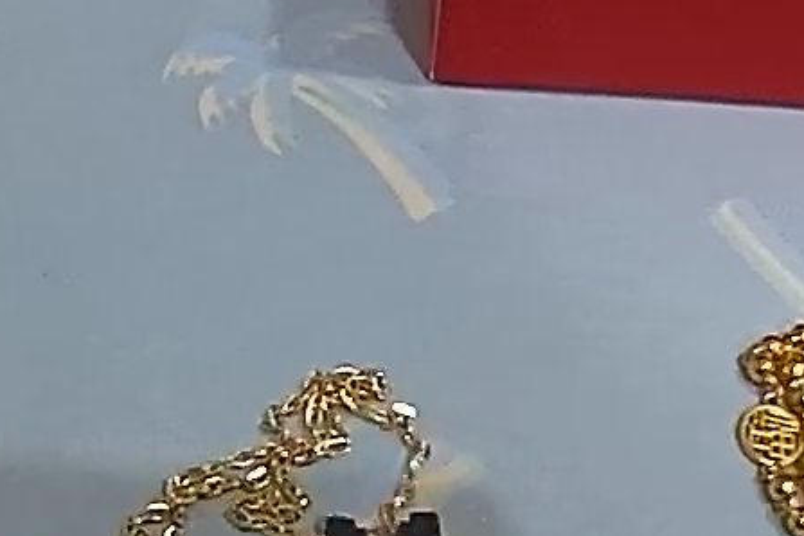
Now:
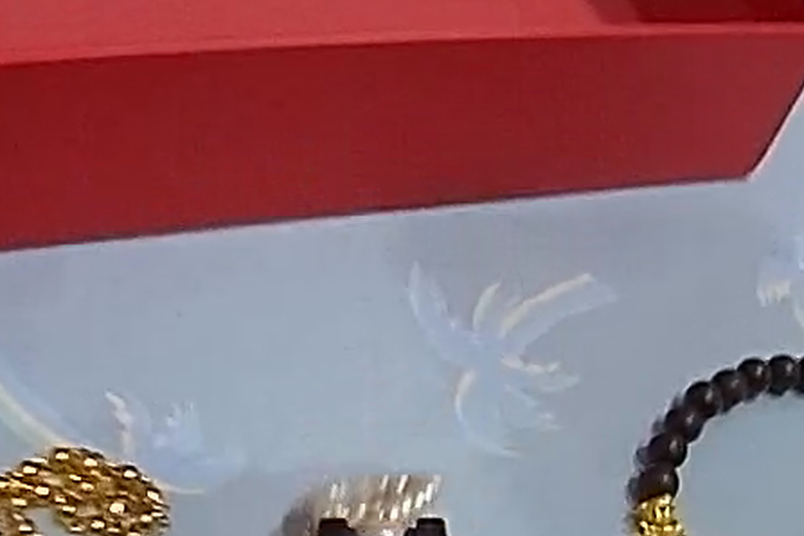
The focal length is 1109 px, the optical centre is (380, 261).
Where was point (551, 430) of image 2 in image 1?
out of view
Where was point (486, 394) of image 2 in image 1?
out of view
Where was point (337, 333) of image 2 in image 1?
out of view
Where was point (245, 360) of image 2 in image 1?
out of view
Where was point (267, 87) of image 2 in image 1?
out of view
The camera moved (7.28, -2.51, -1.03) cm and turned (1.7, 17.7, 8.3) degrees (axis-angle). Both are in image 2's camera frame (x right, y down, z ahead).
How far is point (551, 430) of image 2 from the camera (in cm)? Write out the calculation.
Match in image 1: out of view, so can't triangulate
Depth ≈ 20.8 cm
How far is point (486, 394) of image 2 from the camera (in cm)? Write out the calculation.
Match in image 1: out of view, so can't triangulate
Depth ≈ 21.1 cm
